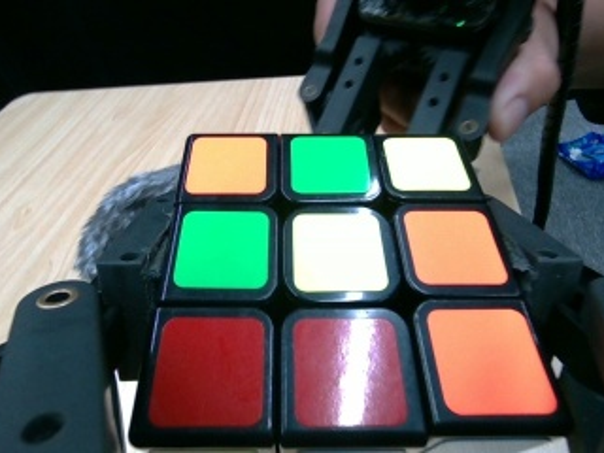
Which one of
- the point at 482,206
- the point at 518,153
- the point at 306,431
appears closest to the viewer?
the point at 306,431

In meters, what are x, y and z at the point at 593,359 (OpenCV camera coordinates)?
(0.047, 0.021, 0.066)

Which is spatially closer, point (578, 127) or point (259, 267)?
point (259, 267)

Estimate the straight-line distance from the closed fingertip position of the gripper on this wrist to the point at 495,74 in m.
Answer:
0.082

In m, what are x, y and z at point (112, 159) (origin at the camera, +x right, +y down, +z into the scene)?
(-0.197, -0.069, 0.418)

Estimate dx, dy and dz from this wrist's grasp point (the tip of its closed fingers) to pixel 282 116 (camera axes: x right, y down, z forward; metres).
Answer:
(-0.029, -0.120, 0.327)

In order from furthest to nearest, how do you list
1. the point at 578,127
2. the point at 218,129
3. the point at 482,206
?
the point at 578,127
the point at 218,129
the point at 482,206

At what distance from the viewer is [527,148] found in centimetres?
142.5

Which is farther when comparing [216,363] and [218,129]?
[218,129]

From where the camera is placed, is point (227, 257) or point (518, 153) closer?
point (227, 257)

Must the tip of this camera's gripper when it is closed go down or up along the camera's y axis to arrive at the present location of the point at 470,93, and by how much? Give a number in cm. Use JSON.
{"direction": "up", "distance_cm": 4.8}

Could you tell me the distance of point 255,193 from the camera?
8.7 centimetres

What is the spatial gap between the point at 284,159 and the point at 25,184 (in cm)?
42.0

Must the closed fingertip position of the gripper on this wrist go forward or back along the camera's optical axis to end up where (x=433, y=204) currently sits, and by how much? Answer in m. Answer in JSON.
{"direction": "back", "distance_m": 0.027}

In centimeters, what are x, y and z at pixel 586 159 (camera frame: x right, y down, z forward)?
(91.8, -21.7, 133.7)

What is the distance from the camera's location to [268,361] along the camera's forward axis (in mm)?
64

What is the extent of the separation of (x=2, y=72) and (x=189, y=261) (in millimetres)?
1326

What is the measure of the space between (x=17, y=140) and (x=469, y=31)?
51.5 centimetres

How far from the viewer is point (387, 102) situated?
7.67 inches

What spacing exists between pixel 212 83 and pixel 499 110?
0.433m

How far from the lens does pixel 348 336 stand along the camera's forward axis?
6.5 cm

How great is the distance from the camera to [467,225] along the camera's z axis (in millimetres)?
82

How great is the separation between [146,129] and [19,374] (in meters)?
0.442

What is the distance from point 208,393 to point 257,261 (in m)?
0.025

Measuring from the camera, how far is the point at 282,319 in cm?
7.1

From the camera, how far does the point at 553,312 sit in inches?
3.08

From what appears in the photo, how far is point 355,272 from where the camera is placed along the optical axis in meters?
0.075
